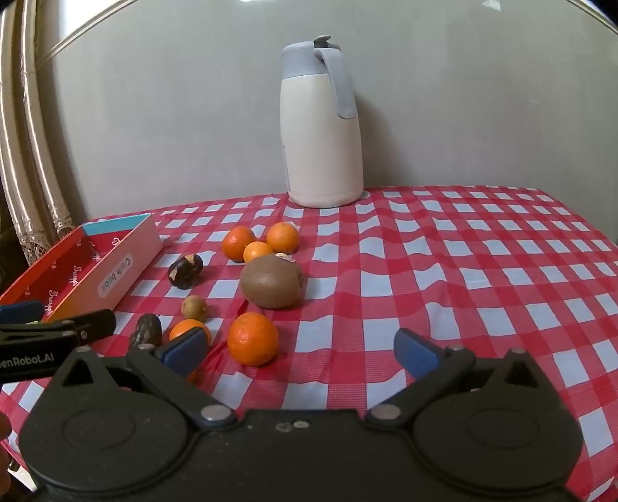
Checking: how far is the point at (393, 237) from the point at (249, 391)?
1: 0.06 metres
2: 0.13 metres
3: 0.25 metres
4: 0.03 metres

3

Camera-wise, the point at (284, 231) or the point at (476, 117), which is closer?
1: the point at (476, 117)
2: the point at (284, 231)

2

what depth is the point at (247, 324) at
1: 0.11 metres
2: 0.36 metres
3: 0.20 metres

3

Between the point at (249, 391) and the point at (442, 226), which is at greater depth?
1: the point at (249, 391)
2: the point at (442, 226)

2

